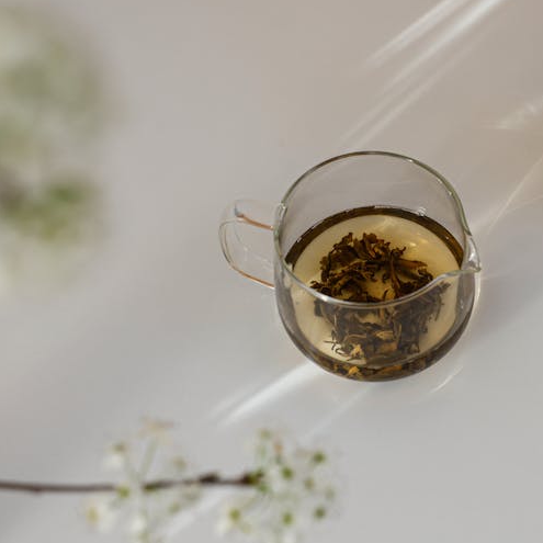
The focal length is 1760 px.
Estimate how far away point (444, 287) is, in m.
0.778
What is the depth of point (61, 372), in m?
0.815
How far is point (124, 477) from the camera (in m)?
0.781
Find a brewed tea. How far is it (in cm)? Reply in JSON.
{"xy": [379, 281], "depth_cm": 80.9}
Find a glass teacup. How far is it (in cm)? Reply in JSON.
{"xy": [364, 263], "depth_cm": 81.1}
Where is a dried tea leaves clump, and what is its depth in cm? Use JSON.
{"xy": [374, 285], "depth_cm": 80.8}
